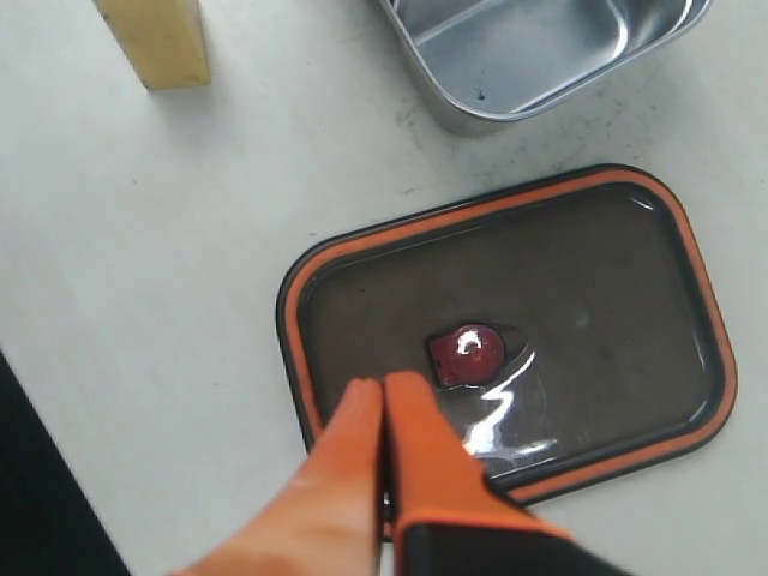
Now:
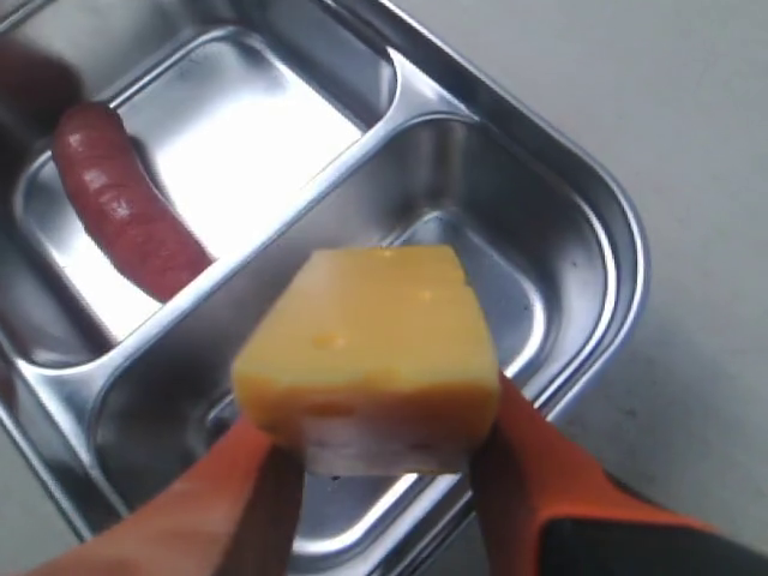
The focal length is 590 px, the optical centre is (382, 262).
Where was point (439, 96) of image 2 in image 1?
out of view
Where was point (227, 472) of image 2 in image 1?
on the gripper
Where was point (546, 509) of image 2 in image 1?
on the gripper
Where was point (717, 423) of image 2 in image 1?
[705, 132]
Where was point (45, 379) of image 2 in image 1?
out of view
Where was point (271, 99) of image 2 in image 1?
out of view
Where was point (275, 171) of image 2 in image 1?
out of view
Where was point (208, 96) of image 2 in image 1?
out of view
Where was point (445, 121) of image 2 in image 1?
out of view
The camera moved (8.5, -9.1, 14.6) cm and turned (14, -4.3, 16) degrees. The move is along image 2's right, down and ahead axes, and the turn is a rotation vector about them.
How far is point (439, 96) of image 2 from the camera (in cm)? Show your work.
Same point in image 1: out of view, so can't triangulate
Depth by eye ≈ 17.8 cm
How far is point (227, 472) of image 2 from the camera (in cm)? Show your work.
Same point in image 1: it moves with the camera, so can't triangulate
Depth by eye ≈ 8.3 cm
